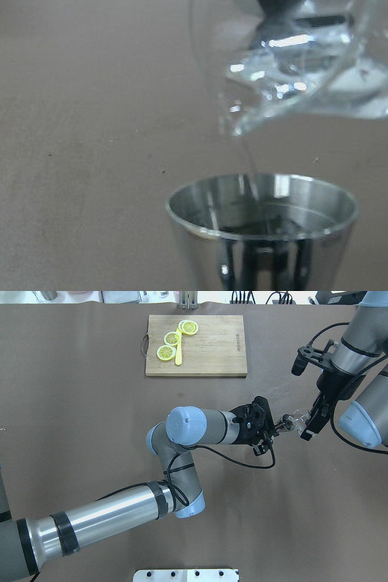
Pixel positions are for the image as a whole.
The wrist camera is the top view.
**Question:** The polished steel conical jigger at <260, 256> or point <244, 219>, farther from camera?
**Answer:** Point <244, 219>

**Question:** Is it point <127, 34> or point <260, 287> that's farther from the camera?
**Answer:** Point <127, 34>

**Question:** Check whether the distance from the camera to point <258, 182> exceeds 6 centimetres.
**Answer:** Yes

